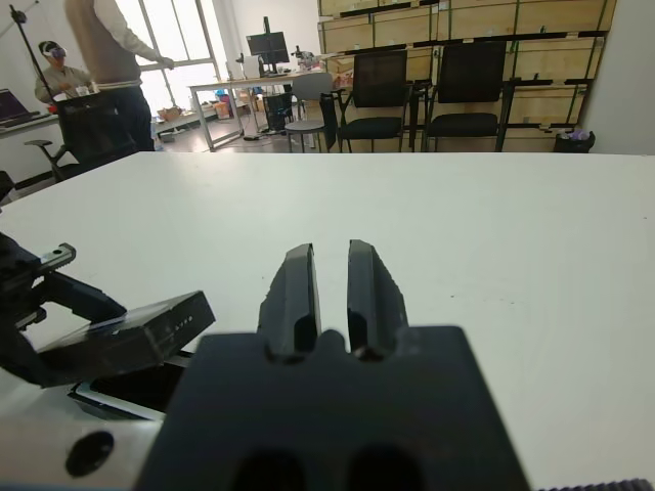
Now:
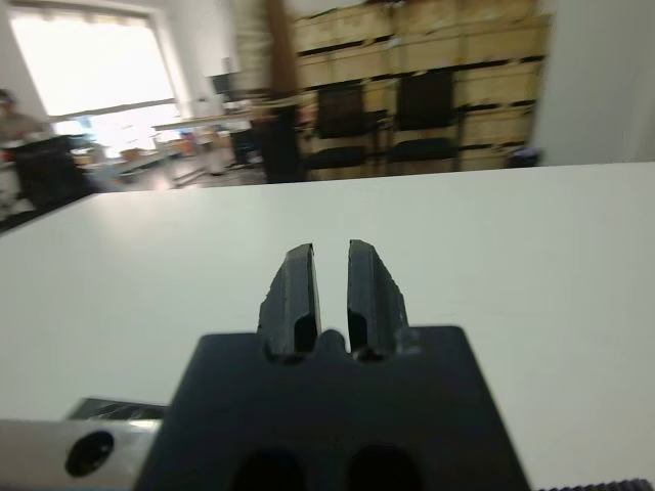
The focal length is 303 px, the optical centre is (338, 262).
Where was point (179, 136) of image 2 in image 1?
[215, 98]
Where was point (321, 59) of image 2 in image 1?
[364, 21]
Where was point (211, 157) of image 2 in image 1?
[245, 120]
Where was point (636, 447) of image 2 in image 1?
[614, 438]
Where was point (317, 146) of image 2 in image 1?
[352, 115]
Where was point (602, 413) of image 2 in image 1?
[588, 404]
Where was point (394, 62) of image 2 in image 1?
[440, 28]
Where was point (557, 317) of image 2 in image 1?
[564, 311]
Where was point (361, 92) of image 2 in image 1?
[403, 59]
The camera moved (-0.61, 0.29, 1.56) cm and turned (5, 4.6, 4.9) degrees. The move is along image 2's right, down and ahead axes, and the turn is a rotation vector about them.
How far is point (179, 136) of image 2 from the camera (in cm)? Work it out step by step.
In image 1: (215, 98)
Lens distortion: small
Corrected for the turn = (215, 98) rotated by (-5, -4.6, -4.9) degrees = (179, 137)
Disparity in y = 137 − 136 = 1 px, too small to triangulate
Estimated depth ≈ 420.7 cm
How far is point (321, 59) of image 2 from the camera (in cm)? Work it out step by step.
In image 1: (364, 21)
Lens distortion: small
Corrected for the turn = (364, 21) rotated by (-5, -4.6, -4.9) degrees = (320, 61)
Disparity in y = 61 − 59 = 2 px, too small to triangulate
Estimated depth ≈ 287.2 cm
